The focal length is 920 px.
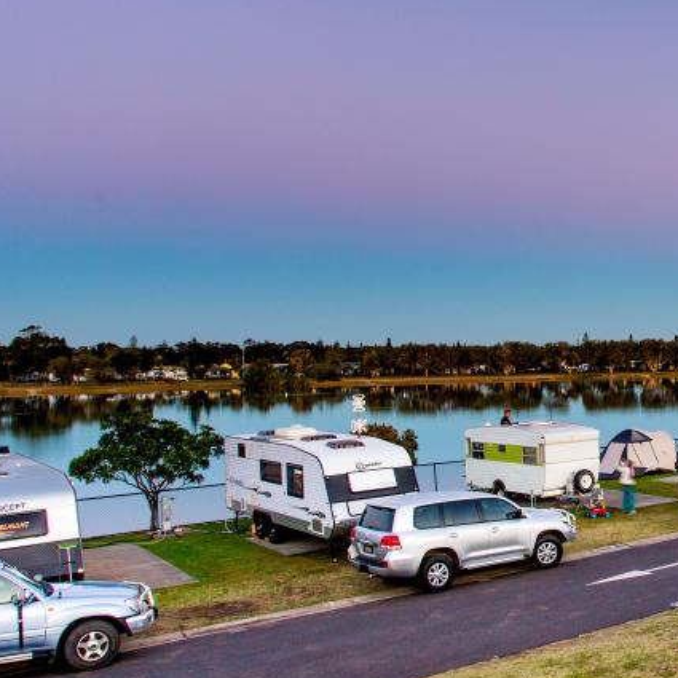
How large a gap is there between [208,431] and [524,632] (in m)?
13.6

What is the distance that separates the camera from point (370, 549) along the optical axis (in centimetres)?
1739

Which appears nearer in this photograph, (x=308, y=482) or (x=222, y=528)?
(x=308, y=482)

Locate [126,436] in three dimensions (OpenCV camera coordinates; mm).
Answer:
(-5618, 2627, 25141)

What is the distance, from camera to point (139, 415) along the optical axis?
26790 mm

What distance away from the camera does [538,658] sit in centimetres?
1291

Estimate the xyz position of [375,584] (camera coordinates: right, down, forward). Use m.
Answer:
(0.75, 4.89, 18.23)

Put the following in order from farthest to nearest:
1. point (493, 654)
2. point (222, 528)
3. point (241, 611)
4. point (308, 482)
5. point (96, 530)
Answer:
point (96, 530)
point (222, 528)
point (308, 482)
point (241, 611)
point (493, 654)

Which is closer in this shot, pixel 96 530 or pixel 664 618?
pixel 664 618

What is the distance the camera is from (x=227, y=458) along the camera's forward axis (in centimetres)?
2462

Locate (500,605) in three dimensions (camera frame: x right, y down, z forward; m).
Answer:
(2.89, 4.78, 16.22)

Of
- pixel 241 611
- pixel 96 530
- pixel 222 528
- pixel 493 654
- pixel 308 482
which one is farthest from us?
pixel 96 530

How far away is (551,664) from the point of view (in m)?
12.5

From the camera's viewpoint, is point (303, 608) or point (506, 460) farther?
point (506, 460)

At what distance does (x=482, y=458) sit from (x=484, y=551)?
9.82 m

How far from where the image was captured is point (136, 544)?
23.2 meters

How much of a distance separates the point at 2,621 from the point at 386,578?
7211 mm

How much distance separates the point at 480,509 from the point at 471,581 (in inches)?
56.4

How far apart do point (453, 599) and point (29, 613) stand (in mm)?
7438

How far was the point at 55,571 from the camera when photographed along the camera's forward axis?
16.7 meters

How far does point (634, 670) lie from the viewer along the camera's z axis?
11945mm

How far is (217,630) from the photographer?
15.6 metres

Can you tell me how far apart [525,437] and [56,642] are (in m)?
15.4
